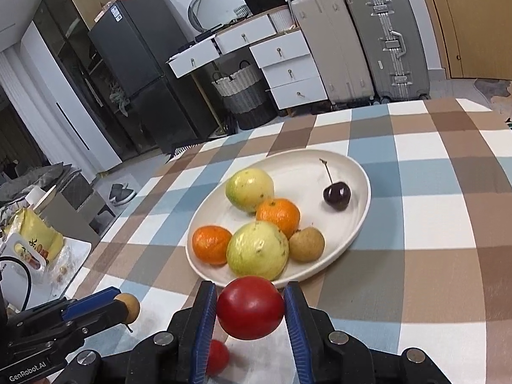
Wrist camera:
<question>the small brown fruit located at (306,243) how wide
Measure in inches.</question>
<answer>About 1.4 inches.</answer>
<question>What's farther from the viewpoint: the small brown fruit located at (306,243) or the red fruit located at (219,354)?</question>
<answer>The small brown fruit.</answer>
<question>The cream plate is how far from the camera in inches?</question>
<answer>About 15.0 inches.</answer>
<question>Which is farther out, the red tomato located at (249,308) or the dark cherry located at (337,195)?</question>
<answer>The dark cherry.</answer>
